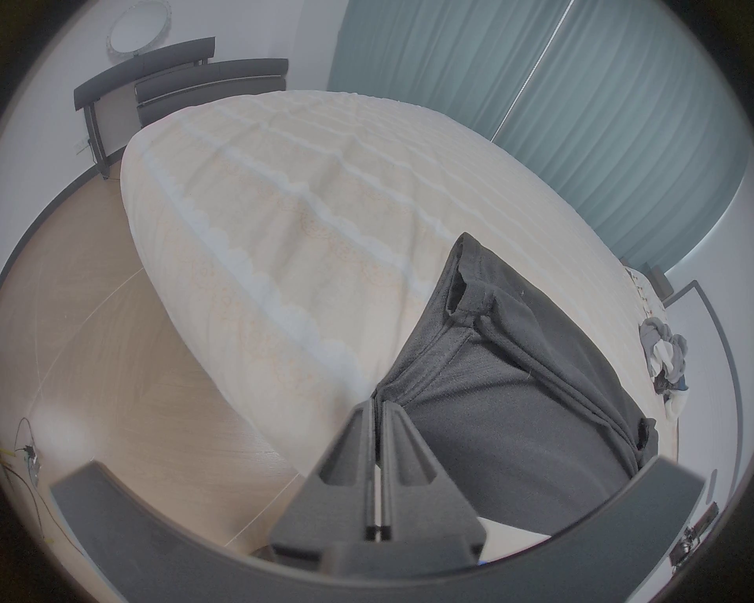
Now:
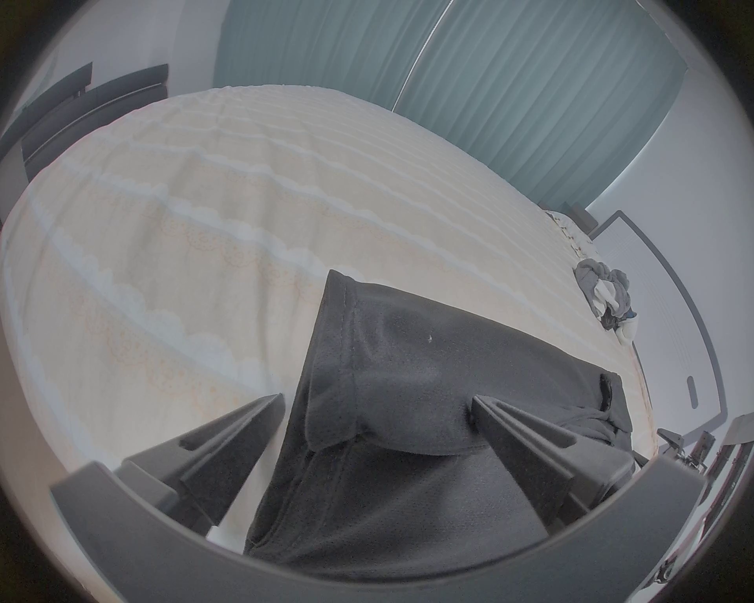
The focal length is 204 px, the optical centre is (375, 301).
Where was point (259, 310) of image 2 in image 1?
[414, 240]
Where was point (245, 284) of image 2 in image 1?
[405, 224]
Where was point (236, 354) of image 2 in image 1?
[399, 255]
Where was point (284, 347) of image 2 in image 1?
[429, 263]
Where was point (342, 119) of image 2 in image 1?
[453, 142]
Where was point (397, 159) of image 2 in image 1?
[498, 184]
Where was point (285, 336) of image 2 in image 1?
[429, 258]
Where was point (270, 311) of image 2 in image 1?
[421, 242]
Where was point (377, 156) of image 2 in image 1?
[483, 177]
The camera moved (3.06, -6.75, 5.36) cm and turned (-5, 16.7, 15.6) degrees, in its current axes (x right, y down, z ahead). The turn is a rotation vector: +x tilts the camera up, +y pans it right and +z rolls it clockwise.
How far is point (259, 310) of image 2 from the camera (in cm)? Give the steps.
Same point in image 1: (414, 240)
Lens distortion: too large to triangulate
Depth ≈ 9.9 cm
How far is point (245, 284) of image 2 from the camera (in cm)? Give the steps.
Same point in image 1: (405, 224)
Lens distortion: too large to triangulate
Depth ≈ 10.3 cm
